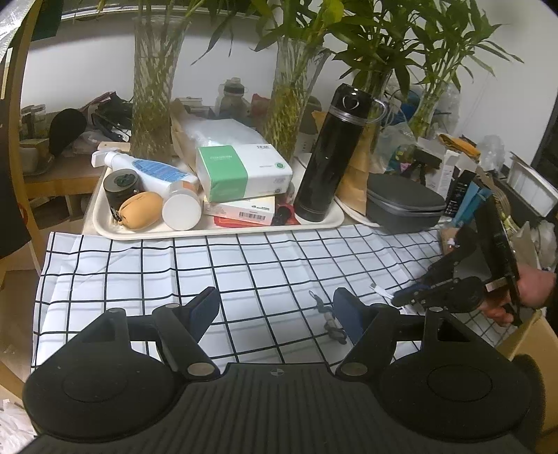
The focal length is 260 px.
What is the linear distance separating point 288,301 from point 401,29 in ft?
1.999

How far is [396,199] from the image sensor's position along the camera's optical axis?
0.442 metres

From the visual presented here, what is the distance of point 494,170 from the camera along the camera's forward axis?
58.1cm

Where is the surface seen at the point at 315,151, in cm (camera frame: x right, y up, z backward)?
(6.1, 12.8, -39.4)

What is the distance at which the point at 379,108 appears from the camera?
1.106 feet

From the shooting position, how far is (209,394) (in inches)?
1.97

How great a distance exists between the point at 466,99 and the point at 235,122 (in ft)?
4.387

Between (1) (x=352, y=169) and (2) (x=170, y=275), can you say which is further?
(1) (x=352, y=169)

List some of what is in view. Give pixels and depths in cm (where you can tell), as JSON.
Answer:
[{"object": "tan pouch", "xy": [141, 210], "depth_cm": 30.7}, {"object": "green-and-white box", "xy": [241, 171], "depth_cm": 35.1}, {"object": "black flask", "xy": [331, 154], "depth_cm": 37.9}, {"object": "checked cloth", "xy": [174, 265], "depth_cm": 29.9}, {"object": "dark cord", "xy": [330, 320]}, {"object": "spray bottle", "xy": [146, 168], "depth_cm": 37.1}]

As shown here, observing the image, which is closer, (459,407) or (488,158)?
(459,407)

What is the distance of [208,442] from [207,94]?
97.6cm

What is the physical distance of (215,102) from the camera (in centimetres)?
82.6

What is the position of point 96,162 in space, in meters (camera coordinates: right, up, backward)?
(-0.324, 0.125, -0.370)

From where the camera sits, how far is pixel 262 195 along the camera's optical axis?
39.4 cm

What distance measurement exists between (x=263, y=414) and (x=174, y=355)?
0.111ft

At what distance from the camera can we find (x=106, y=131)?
511 millimetres

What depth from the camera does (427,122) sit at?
2.060 ft

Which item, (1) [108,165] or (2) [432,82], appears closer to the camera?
(1) [108,165]
